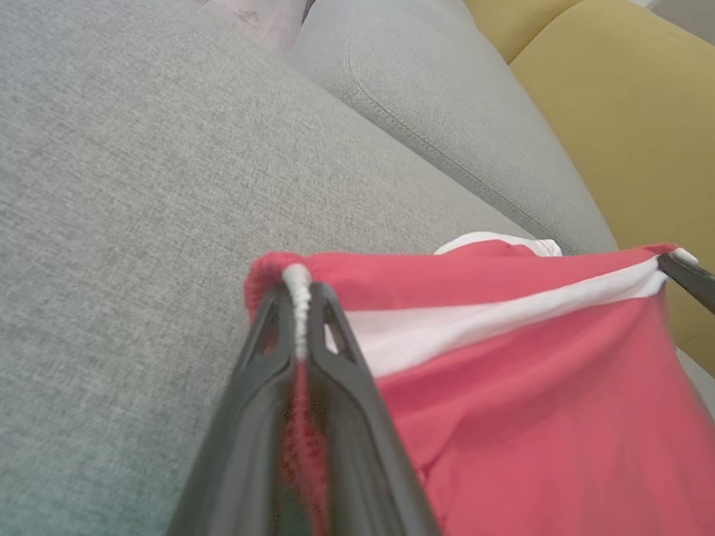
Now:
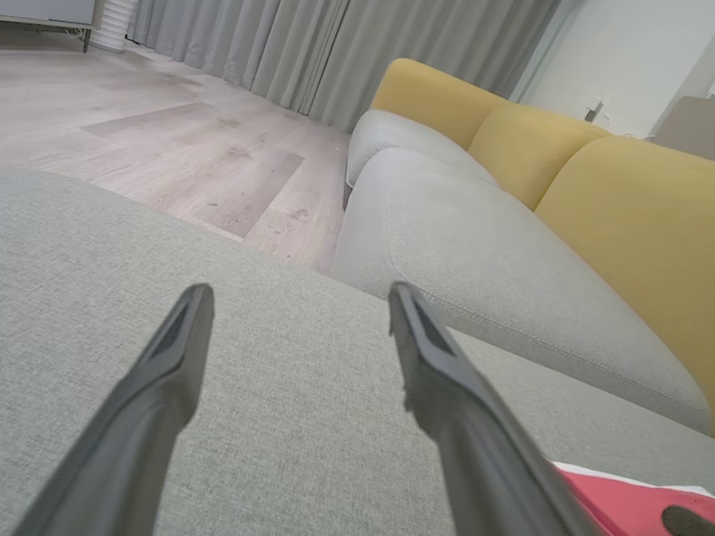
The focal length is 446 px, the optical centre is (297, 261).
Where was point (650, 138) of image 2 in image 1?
[651, 7]
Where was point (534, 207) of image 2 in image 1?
[510, 60]
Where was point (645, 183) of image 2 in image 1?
[634, 53]
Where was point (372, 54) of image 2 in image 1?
out of view
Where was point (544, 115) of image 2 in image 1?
out of view
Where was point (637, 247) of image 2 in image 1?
[603, 120]
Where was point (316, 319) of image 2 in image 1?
[233, 75]
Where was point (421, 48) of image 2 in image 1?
out of view
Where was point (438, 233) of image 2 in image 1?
[410, 48]
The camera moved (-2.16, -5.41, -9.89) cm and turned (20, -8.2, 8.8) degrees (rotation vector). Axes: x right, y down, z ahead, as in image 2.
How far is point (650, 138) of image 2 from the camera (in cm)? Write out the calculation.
Match in image 1: (651, 7)
Lens distortion: too large to triangulate
Depth ≈ 158.5 cm
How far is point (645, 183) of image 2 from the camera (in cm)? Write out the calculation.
Match in image 1: (634, 53)
Lens distortion: too large to triangulate
Depth ≈ 107.5 cm
